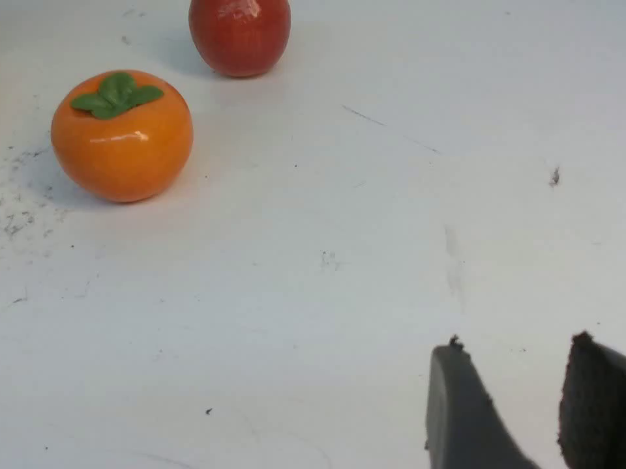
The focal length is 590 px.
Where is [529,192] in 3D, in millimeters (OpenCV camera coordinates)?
(125, -24, 351)

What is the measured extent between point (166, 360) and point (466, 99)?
0.288 meters

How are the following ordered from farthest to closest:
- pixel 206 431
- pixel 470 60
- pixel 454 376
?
pixel 470 60 > pixel 206 431 > pixel 454 376

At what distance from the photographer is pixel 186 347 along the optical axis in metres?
0.274

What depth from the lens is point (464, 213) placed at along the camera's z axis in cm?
33.9

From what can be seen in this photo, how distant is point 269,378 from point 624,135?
282 millimetres

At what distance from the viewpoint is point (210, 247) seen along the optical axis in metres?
0.326

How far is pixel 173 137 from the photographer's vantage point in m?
0.337

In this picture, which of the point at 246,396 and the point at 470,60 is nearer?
the point at 246,396

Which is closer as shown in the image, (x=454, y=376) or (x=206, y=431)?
(x=454, y=376)

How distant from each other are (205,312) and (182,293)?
1.9 centimetres

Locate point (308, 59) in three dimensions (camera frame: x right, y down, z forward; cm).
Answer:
(-0.4, -14.6, 49.6)

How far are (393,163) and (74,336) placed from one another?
0.215m

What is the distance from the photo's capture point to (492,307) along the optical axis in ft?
0.941

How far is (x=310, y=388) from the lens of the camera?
10.07 inches

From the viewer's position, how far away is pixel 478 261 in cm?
31.0

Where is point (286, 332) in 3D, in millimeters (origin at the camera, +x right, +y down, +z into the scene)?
(-13, 47, 279)

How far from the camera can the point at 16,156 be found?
40.3cm

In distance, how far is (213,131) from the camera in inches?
16.45

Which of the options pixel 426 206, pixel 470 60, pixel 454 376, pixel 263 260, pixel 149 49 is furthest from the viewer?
pixel 149 49

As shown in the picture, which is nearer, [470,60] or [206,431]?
[206,431]

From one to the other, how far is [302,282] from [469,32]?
1.058 feet

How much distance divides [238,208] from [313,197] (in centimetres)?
4.6
